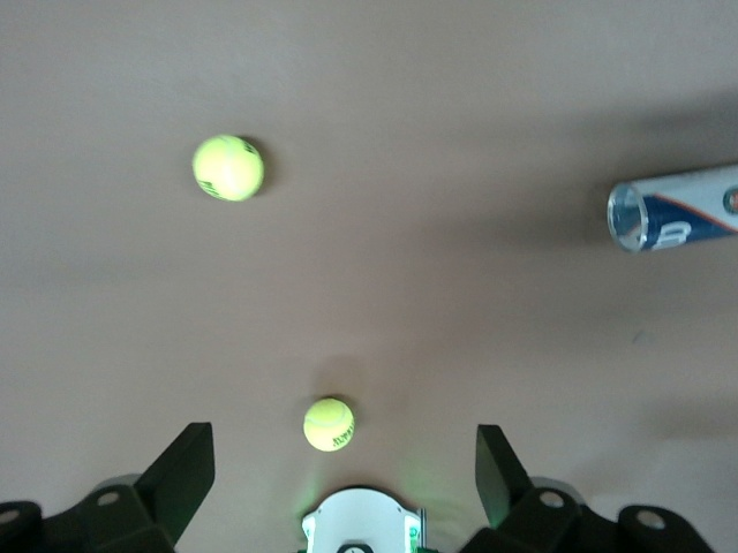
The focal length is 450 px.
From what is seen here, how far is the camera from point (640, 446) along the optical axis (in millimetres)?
651

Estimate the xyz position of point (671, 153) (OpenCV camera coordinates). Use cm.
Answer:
(33.3, -14.2, 49.3)

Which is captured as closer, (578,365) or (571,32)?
(571,32)

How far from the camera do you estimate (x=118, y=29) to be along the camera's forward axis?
45.3 cm

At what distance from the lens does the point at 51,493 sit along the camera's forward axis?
716 mm

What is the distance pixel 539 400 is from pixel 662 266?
0.235m

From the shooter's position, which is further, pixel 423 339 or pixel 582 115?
pixel 423 339

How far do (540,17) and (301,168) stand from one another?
11.38 inches

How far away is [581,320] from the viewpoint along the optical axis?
572 mm

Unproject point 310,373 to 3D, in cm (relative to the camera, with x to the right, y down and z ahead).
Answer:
(-8.5, 12.7, 61.4)

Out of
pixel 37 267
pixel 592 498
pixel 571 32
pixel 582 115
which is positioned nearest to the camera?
pixel 571 32

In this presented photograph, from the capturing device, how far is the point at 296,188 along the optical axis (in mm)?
513

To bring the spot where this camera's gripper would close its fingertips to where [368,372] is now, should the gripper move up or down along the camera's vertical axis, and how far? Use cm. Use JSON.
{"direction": "down", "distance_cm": 6.3}

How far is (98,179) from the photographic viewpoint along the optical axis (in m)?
0.513

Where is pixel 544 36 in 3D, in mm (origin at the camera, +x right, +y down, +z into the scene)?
(174, -248, 448)

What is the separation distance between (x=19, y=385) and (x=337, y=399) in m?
0.455

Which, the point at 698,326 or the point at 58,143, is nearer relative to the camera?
the point at 58,143

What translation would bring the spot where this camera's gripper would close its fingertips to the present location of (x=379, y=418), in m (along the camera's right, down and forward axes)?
(0.021, 0.135, 0.478)

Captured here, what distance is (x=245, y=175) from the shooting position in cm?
46.1

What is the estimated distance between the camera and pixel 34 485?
710 mm

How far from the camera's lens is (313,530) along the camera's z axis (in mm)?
690

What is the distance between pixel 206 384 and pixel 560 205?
519mm

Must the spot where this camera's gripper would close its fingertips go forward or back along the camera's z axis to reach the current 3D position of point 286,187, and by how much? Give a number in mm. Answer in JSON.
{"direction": "forward", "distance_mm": 349}

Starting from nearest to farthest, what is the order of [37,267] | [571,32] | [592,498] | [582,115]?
1. [571,32]
2. [582,115]
3. [37,267]
4. [592,498]

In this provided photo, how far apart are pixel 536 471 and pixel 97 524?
0.699m

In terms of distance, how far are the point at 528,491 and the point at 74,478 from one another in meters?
0.824

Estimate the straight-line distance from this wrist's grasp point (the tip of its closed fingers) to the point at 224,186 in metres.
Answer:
0.364
